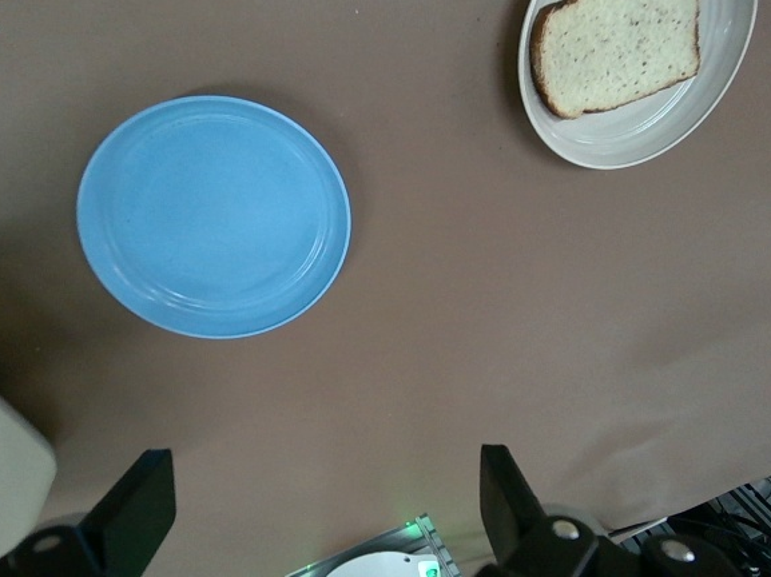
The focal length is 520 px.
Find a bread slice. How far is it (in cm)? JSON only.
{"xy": [616, 43], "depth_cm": 39.6}
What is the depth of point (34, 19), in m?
0.328
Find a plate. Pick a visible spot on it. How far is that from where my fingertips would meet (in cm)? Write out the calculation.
Where the fingertips would meet: pixel (331, 457), depth ≈ 16.4 cm
Plate: pixel (215, 209), depth ≈ 40.0 cm
Ahead = object depth - fingertip depth = 40.0 - 16.4 = 23.6 cm
Right of the fingertips ≈ -10.4 cm
Down from the fingertips ≈ -10.3 cm
Total distance = √(ahead² + right² + down²) = √(23.6² + (-10.4)² + (-10.3)²) = 27.8 cm
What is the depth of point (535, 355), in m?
0.551
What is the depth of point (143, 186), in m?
0.379
